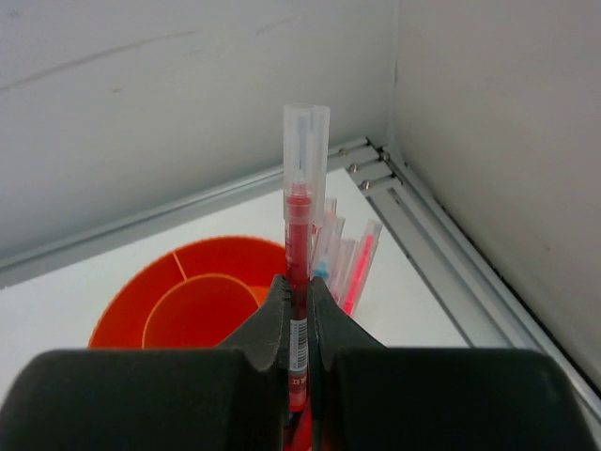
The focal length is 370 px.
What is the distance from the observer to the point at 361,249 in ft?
0.668

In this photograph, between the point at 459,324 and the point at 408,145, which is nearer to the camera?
the point at 459,324

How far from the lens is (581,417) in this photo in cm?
3.1

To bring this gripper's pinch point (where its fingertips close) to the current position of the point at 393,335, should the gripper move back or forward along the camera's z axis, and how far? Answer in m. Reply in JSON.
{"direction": "forward", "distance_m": 0.147}

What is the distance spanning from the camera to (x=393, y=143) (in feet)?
1.576

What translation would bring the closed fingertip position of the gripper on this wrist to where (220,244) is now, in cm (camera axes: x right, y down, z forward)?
(-5.4, -1.2, 9.7)

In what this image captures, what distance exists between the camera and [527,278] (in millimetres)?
333

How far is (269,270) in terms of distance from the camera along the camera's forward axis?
9.79 inches

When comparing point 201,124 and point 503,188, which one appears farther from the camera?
point 201,124

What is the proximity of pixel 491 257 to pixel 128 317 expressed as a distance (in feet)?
1.086

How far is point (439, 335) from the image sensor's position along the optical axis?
29.3 centimetres

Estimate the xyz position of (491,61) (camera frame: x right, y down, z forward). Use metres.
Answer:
(0.147, -0.132, 0.289)

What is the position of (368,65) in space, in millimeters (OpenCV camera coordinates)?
(70, -179, 404)

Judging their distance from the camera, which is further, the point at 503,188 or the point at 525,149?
the point at 503,188

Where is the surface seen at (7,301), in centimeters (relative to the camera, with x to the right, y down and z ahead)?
(-27.4, 6.7, 33.5)

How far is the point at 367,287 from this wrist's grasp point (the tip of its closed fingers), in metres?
0.184

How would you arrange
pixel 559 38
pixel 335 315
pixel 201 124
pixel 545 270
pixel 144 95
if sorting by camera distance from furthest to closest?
pixel 201 124, pixel 144 95, pixel 545 270, pixel 559 38, pixel 335 315

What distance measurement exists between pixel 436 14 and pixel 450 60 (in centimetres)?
4.2

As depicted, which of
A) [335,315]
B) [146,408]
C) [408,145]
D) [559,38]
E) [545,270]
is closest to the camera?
[146,408]

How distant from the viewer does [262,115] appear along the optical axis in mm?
398

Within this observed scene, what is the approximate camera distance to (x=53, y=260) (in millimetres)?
377

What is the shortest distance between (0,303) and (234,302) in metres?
0.270

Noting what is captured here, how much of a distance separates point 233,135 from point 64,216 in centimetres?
19.8

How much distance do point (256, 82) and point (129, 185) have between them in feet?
0.571

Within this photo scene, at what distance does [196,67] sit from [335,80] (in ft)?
0.488

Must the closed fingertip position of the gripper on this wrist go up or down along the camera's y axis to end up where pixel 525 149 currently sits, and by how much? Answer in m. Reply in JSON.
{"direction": "up", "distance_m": 0.085}

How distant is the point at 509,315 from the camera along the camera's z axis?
319mm
